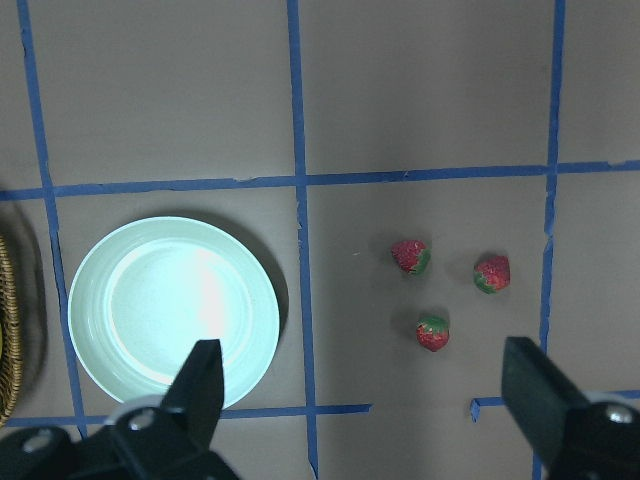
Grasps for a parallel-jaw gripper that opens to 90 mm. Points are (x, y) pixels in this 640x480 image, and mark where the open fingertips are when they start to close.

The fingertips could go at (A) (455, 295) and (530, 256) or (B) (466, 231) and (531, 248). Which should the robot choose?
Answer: A

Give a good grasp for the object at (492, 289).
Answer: [[470, 295], [509, 245]]

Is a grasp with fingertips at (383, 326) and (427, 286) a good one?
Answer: No

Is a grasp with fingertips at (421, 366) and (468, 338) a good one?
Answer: No

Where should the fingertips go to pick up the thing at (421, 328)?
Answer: [[407, 344], [454, 316]]

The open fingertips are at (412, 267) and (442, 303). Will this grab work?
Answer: No

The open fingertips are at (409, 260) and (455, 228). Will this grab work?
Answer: No

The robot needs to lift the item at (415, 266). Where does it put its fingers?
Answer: [[390, 271], [431, 236]]

